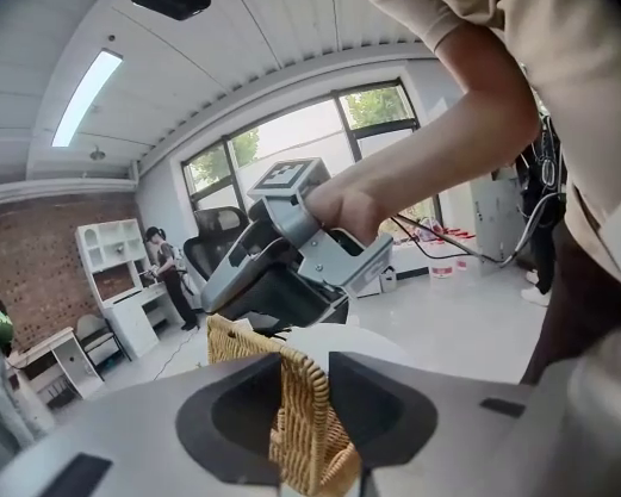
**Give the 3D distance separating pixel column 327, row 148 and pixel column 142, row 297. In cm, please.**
337.7

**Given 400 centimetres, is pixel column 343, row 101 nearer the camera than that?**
yep

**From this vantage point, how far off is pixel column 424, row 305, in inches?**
60.7

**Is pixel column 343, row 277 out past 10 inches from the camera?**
nope

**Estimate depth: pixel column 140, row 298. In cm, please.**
187.3

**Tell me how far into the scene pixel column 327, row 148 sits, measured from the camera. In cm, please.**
236.6

